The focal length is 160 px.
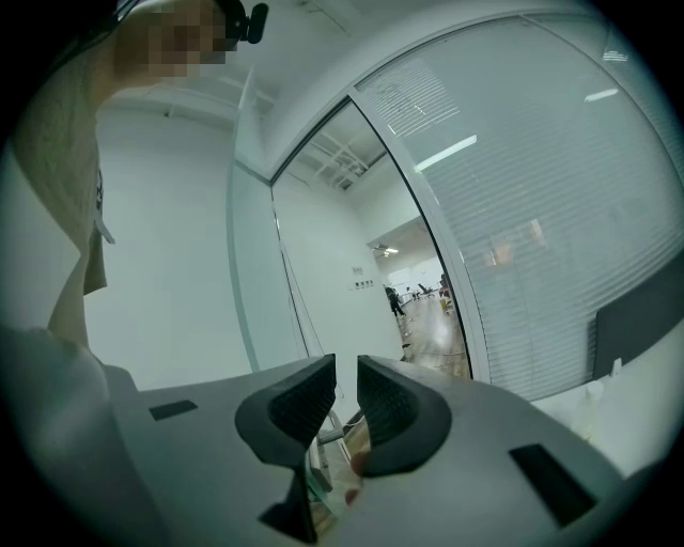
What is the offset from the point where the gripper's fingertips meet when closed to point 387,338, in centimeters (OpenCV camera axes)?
(62.2, 85.6, 208.6)

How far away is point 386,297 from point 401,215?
1.319m

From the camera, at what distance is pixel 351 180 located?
2487 millimetres

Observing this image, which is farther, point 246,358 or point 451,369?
point 451,369

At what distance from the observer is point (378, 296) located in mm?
2395

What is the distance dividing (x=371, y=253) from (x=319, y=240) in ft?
3.949

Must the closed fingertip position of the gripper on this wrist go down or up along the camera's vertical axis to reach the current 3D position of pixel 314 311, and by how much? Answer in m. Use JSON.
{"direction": "down", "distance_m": 0.266}

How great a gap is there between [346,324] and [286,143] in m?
1.659

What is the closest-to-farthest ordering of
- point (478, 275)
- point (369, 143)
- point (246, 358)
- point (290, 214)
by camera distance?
point (478, 275)
point (246, 358)
point (290, 214)
point (369, 143)

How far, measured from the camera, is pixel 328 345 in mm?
1366

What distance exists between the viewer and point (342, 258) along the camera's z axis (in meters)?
1.979

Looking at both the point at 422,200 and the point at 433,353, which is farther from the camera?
the point at 433,353

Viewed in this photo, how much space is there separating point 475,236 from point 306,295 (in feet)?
4.127

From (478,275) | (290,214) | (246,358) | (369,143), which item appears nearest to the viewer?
(478,275)

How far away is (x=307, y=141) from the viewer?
2.674ft

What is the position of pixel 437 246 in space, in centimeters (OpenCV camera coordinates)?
(28.3, -8.9, 44.6)

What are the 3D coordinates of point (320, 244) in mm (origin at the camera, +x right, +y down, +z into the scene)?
(-273, -345, 1732)

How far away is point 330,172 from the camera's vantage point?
2.179 metres

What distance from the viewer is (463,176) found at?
14.71 inches

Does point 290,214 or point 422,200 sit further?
point 290,214

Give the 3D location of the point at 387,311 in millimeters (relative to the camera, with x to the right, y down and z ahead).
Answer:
(675, 574, 2468)

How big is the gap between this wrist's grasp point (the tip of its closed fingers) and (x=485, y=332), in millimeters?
500

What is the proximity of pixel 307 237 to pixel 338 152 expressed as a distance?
1086mm

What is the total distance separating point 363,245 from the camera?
2.577 meters

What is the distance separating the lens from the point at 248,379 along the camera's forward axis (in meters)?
0.062

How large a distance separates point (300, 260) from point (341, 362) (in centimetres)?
103.9

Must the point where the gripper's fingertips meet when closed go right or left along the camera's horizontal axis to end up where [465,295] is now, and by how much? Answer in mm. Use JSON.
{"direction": "right", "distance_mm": 351}
